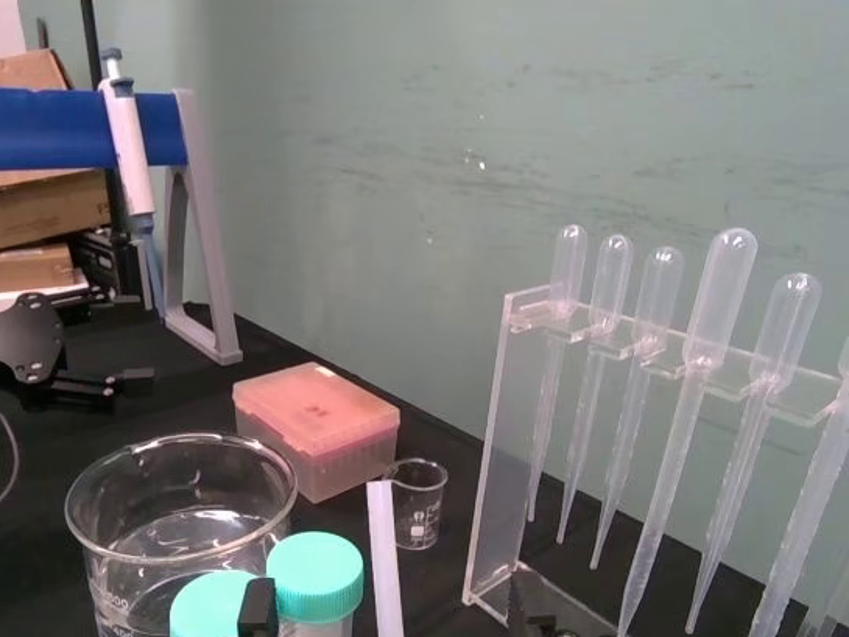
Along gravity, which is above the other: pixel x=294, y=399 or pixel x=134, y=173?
Pixel x=134, y=173 is higher.

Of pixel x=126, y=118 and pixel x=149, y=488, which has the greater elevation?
Pixel x=126, y=118 is higher.

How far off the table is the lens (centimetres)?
It's 27.1 cm up.

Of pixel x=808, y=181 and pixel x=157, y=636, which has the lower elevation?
Pixel x=157, y=636 is lower.

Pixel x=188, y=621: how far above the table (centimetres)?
Its height is 12.6 cm.

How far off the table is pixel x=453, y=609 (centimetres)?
It's 0.0 cm up.

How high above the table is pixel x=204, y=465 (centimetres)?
Its height is 10.6 cm.

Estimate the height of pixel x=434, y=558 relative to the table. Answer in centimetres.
It's 0.0 cm up.

